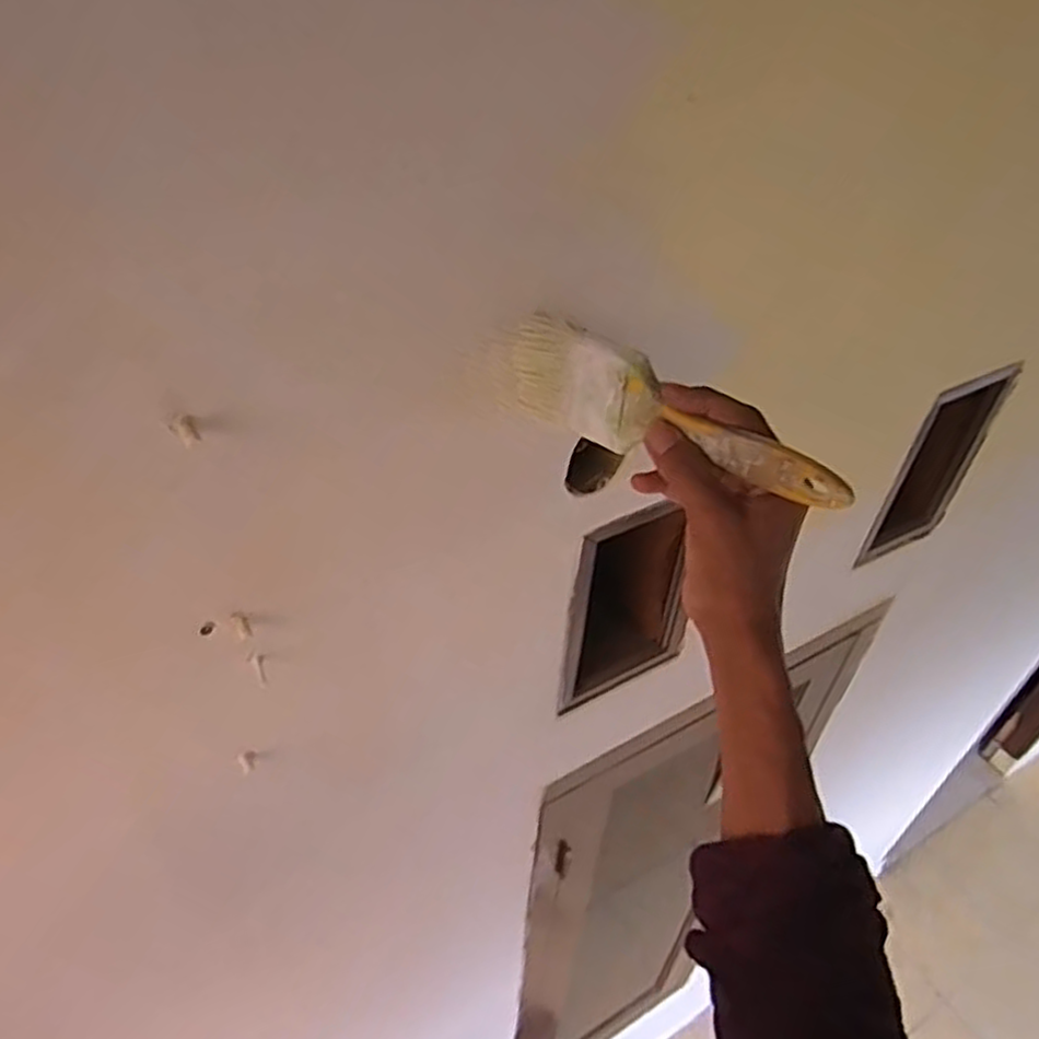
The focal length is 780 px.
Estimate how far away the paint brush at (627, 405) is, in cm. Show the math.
Opposite edges: (528, 317), (847, 507)
True size across the line of sight ≈ 20.4 cm
Size in the image = sqrt((847 - 528)^2 + (507 - 317)^2) = 371 px
Depth = focal length * true size / size in the image = 780 * 20.4 / 371 = 42.9 cm
